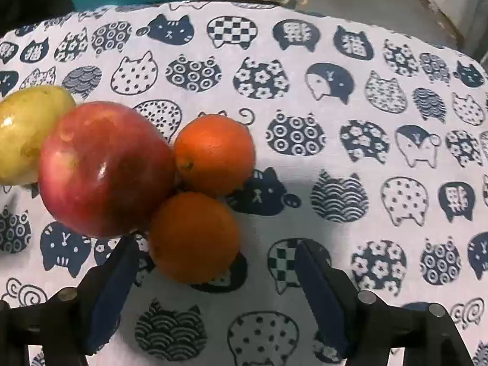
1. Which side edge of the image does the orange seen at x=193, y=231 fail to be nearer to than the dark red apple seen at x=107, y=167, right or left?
Left.
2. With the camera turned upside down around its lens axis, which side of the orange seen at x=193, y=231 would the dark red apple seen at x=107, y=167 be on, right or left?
Right.
